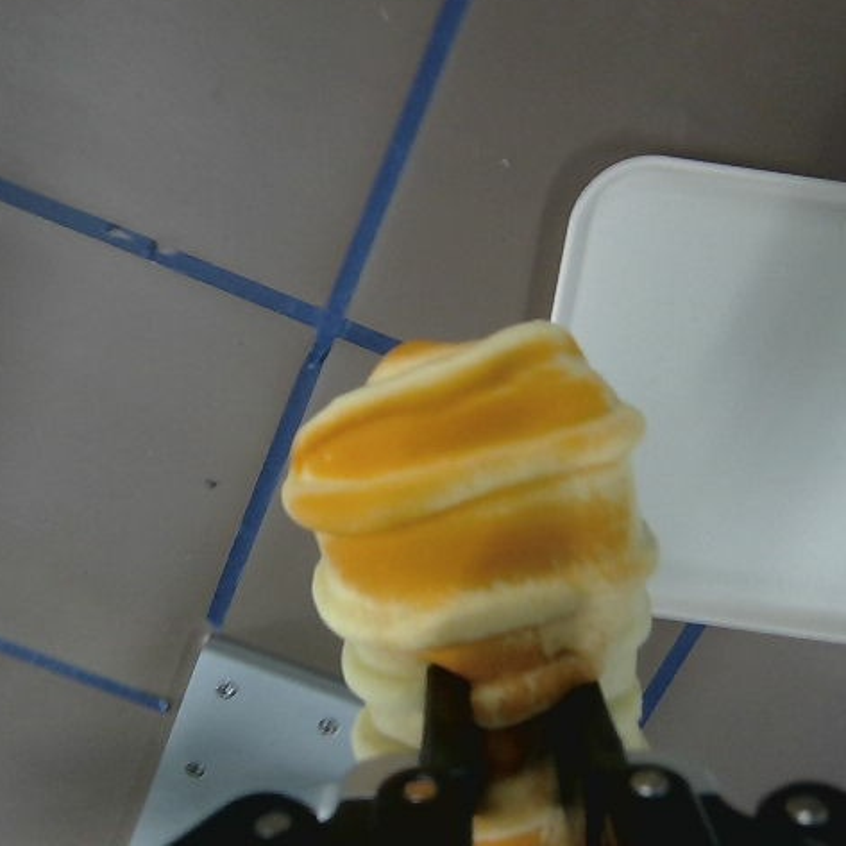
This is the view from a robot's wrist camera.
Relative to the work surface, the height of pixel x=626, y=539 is two hundred forty-four millimetres.
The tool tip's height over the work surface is two hundred forty-eight millimetres.
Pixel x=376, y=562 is two hundred forty-eight millimetres above the work surface.
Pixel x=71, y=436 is zero millimetres above the work surface.
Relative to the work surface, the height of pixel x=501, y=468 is two hundred forty-six millimetres.
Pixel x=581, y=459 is two hundred forty-three millimetres above the work surface.
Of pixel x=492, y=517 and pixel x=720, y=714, pixel x=720, y=714 is lower.
